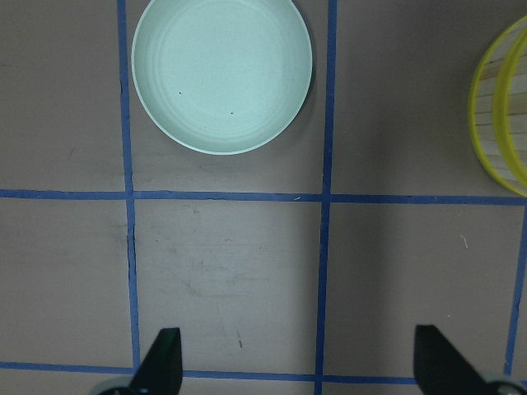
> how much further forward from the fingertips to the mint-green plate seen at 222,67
approx. 11.8 inches
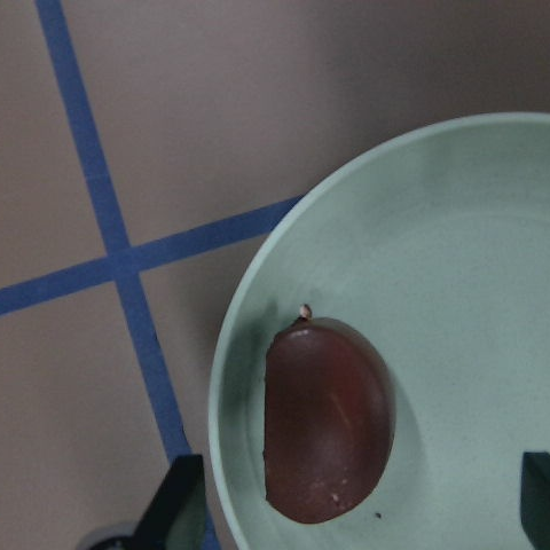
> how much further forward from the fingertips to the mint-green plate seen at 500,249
approx. 1.5 inches
